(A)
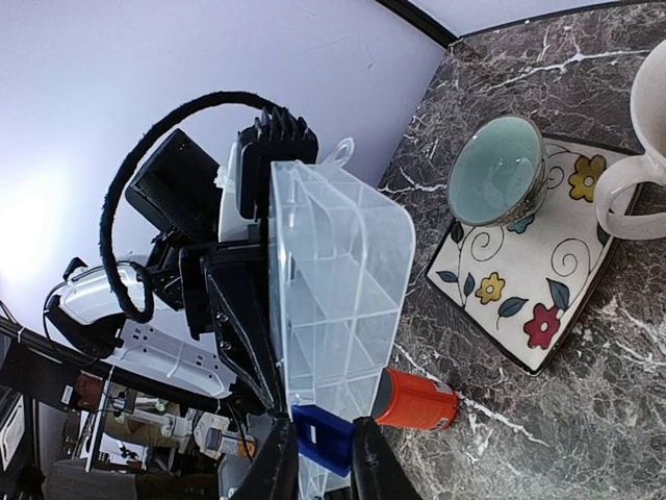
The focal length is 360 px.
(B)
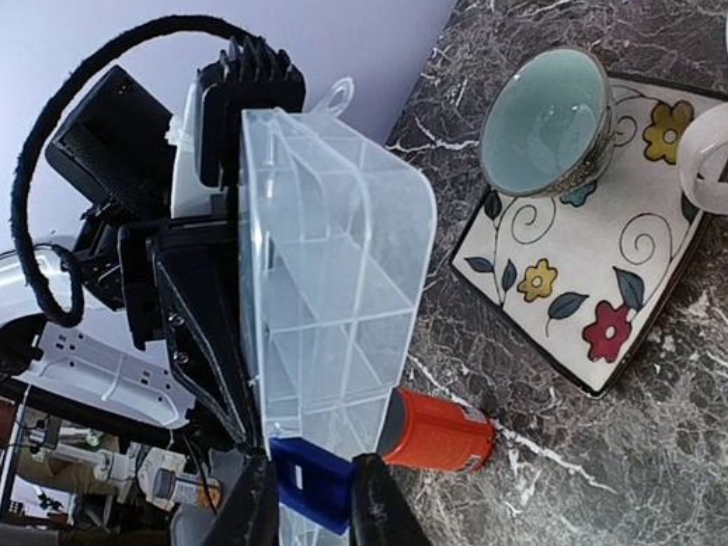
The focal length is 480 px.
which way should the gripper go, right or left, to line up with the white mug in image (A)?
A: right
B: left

A

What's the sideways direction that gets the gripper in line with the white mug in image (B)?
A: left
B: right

B

